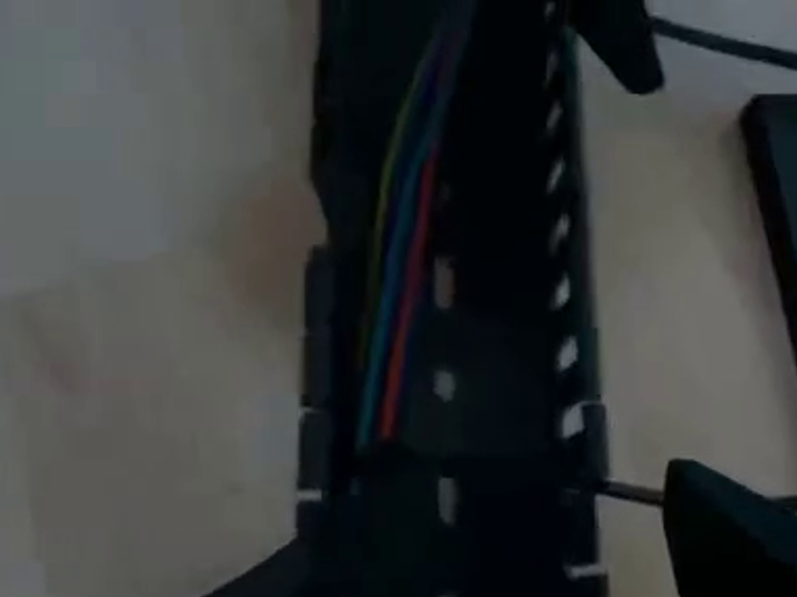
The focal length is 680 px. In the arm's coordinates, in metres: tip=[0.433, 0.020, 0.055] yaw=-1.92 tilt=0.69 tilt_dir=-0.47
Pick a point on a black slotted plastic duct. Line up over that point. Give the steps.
Black slotted plastic duct: at (491, 518)
Spot straight below the gripper: (515, 520)
Error right in the image ≈ -0.005 m
Error up in the image ≈ 0.000 m
Image right, in the arm's axes = (cos(yaw), sin(yaw)) = (cos(-1.92), sin(-1.92)) = (-0.342, -0.940)
Image up, in the arm's axes = (-sin(yaw), cos(yaw)) = (0.940, -0.342)
Move = error right × image right + error up × image up = -0.005 × (-0.342, -0.940) + 0.000 × (0.940, -0.342) = (0.002, 0.005) m
New position = tip + move = (0.433, 0.020) + (0.002, 0.005) = (0.435, 0.025) m
Length of the move = √(0.002² + 0.005²) = 0.005 m
Lined up already (within 0.02 m)? 0.005 < 0.02, so yes
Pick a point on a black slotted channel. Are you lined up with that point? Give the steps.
Black slotted channel: at (501, 414)
Spot straight below the gripper: (515, 520)
Error right in the image ≈ -0.003 m
Error up in the image ≈ 0.023 m
Image right, in the arm's axes = (cos(yaw), sin(yaw)) = (cos(-1.92), sin(-1.92)) = (-0.342, -0.940)
Image up, in the arm's axes = (-sin(yaw), cos(yaw)) = (0.940, -0.342)
Move = error right × image right + error up × image up = -0.003 × (-0.342, -0.940) + 0.023 × (0.940, -0.342) = (0.023, -0.005) m
New position = tip + move = (0.433, 0.020) + (0.023, -0.005) = (0.456, 0.015) m
Length of the move = √(0.023² + (-0.005)²) = 0.024 m
Lined up (within 0.02 m)? 0.024 ≥ 0.02, so no
